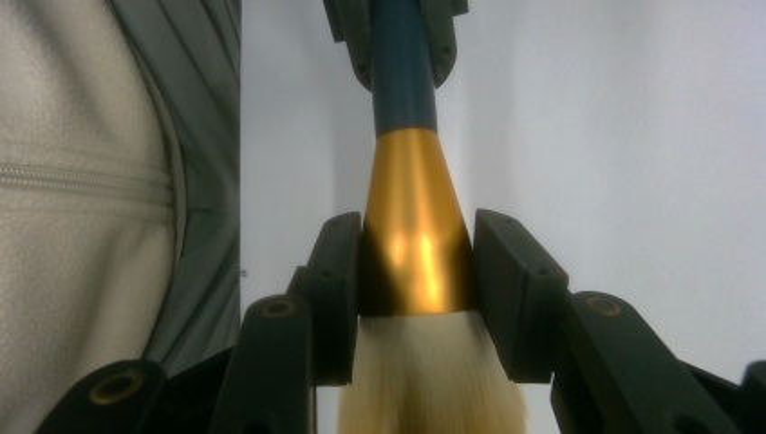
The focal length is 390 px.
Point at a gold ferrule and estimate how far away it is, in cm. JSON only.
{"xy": [416, 263], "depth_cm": 8.1}
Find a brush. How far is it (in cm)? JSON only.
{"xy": [432, 386], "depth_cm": 7.7}
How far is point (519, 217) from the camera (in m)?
0.17
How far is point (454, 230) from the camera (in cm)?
8.4
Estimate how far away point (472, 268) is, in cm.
8.7
